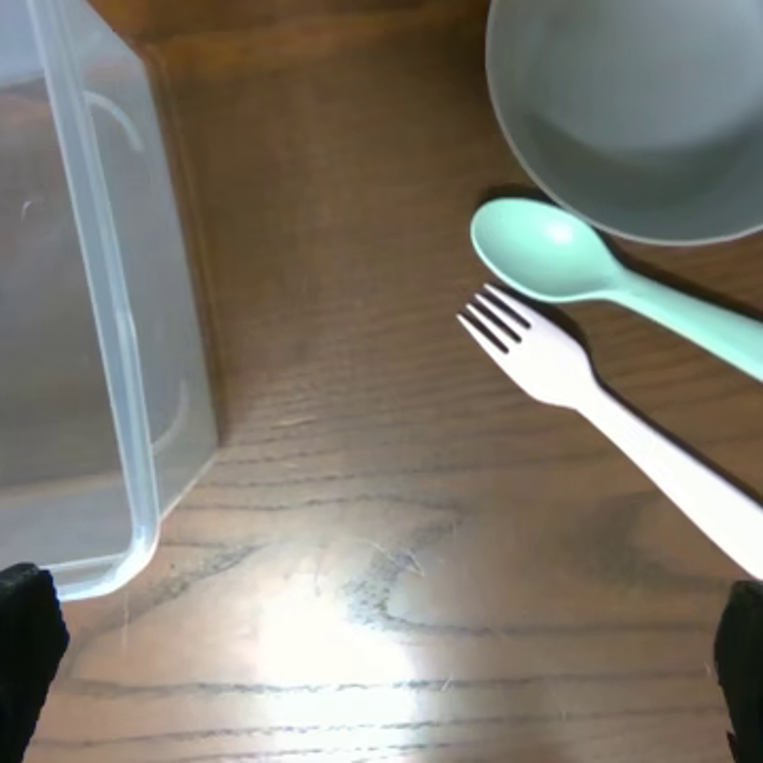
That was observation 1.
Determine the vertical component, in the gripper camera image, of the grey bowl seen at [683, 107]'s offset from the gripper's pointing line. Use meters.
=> up 0.058
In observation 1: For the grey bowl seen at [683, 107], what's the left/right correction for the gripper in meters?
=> right 0.109
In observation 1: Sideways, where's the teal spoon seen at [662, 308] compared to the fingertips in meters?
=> right 0.102
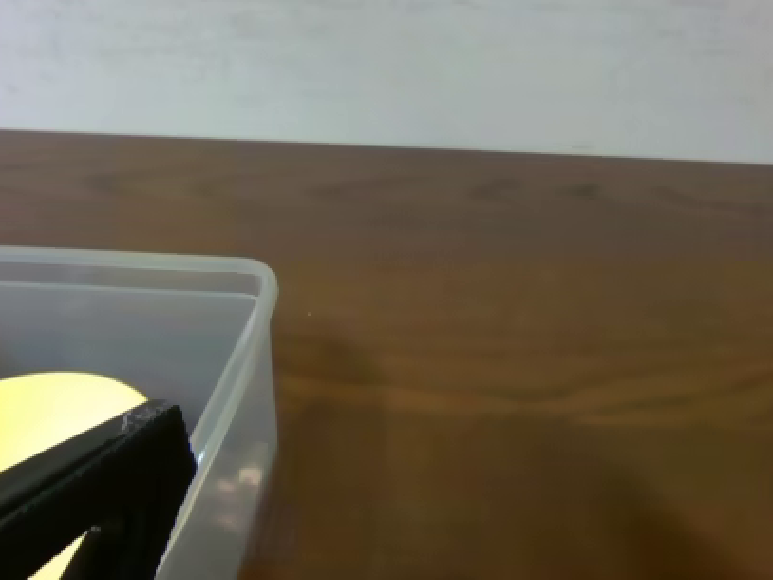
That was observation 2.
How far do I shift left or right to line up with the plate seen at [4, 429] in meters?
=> left 0.174
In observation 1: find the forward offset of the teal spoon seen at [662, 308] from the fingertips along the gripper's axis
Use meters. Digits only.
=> 0.167
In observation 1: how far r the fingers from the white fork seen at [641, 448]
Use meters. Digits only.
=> 0.193
